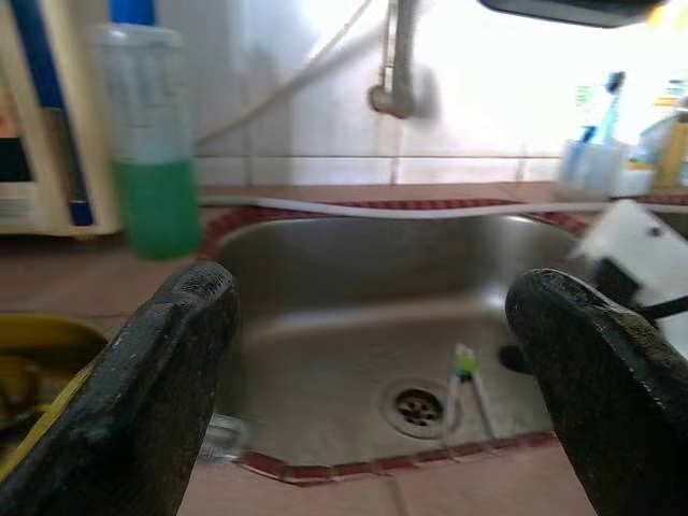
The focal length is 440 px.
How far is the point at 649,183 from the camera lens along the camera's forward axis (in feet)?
1.933

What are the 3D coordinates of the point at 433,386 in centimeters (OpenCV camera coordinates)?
(9.6, 14.2, 47.2)

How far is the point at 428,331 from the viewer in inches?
21.43

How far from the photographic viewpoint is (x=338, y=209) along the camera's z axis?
18.99 inches

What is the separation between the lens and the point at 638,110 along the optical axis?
535mm

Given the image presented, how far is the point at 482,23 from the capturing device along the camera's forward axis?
1.688 feet

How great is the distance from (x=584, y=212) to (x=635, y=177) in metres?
0.119

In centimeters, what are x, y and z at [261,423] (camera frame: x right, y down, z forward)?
(-7.9, 15.6, 40.2)

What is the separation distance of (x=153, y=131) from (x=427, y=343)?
0.378m

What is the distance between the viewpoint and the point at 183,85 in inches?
12.52

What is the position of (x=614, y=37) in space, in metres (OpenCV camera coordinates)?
(0.348, -0.286, 0.554)

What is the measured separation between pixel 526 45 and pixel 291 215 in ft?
1.208

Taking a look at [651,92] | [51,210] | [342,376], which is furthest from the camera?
[651,92]

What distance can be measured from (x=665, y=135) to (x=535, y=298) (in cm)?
62.4

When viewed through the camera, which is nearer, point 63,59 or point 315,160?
point 63,59

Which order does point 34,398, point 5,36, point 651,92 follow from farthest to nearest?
point 651,92 > point 5,36 > point 34,398

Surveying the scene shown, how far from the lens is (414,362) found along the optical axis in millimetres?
499

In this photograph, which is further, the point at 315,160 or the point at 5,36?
the point at 315,160

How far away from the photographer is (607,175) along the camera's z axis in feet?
1.704

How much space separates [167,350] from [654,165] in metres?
0.687

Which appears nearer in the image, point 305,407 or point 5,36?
point 5,36

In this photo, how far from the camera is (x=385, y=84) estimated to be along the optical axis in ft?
1.547

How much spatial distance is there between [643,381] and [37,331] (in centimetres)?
26.5
